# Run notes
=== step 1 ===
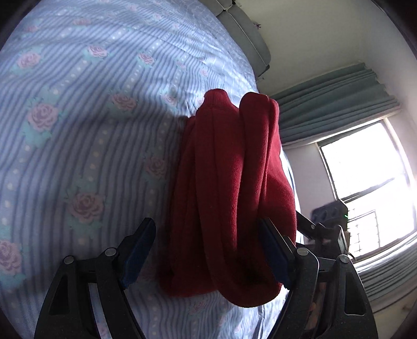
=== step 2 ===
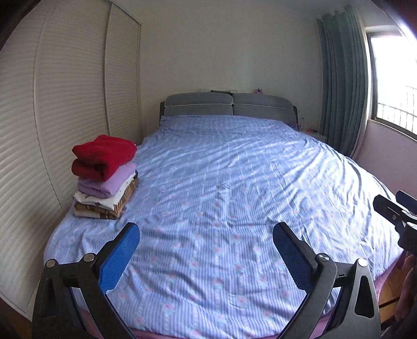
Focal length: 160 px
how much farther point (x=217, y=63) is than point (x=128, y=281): 173.5 cm
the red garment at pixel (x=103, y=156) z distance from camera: 39.1 cm
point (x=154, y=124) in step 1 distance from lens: 14.2 cm
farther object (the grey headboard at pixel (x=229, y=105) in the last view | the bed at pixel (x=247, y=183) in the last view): the grey headboard
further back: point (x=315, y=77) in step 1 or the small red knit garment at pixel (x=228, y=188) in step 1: point (x=315, y=77) in step 1
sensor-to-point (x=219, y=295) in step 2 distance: 25.9 cm
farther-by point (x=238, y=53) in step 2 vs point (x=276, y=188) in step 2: 134.0 cm
